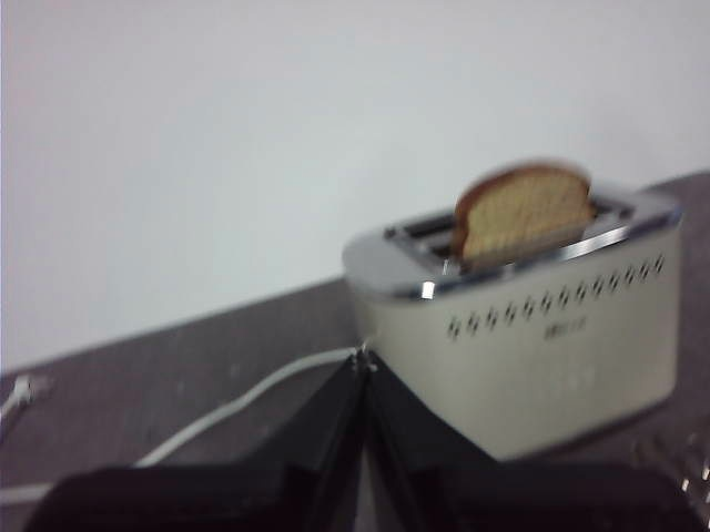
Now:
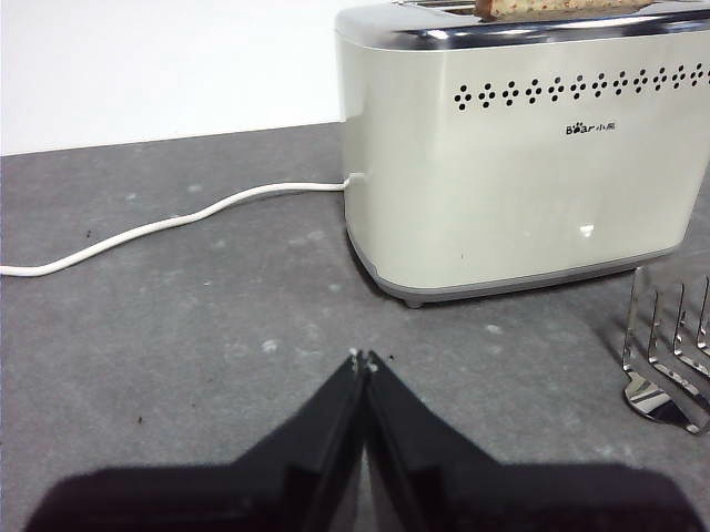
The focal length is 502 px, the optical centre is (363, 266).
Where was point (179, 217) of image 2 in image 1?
[226, 405]
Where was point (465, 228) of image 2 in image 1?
[477, 420]
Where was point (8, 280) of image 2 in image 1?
hidden
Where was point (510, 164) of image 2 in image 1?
[504, 366]
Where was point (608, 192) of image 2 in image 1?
[594, 370]
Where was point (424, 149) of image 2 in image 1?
[430, 367]
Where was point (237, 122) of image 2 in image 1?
[263, 289]
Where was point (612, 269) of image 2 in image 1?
[616, 426]
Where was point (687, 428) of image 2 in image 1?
out of view
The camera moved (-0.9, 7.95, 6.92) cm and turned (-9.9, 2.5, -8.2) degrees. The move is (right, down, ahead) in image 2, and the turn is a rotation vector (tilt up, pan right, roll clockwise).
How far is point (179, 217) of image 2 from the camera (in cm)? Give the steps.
Match in image 1: (226, 405)
Lens distortion: small
Without the rotation = (226, 405) rotated by (9.9, -2.5, 8.2) degrees = (194, 295)
Shift in y = 295 - 217 = 78 px
Pixels from centre = 295 - 266 = 29 px
Depth = (focal length * move down - pixels from centre * move ahead) / shift = (502 * 7.95 - 29 * 6.92) / 78 = (3990.9 - 200.68) / 78 = 3790.22 / 78 = 48.6 cm
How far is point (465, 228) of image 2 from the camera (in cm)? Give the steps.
Match in image 1: (477, 420)
Lens distortion: small
Without the rotation = (477, 420) rotated by (9.9, -2.5, 8.2) degrees = (434, 341)
Shift in y = 341 - 228 = 113 px
Pixels from centre = 341 - 266 = 75 px
Depth = (focal length * move down - pixels from centre * move ahead) / shift = (502 * 7.95 - 75 * 6.92) / 113 = (3990.9 - 519) / 113 = 3471.9 / 113 = 30.7 cm
